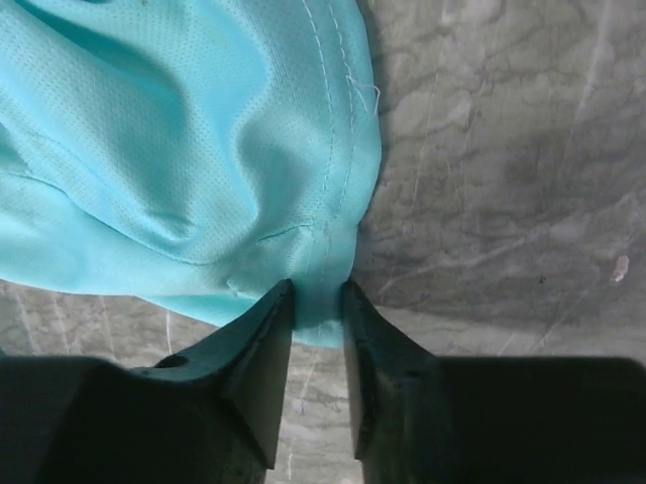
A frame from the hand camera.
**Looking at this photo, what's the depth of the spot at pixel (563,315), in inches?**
Somewhere near 5 inches.

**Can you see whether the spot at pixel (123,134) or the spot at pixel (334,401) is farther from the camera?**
I think the spot at pixel (334,401).

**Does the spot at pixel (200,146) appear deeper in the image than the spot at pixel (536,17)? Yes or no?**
yes

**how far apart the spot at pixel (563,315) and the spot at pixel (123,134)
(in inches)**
Just about 6 inches.

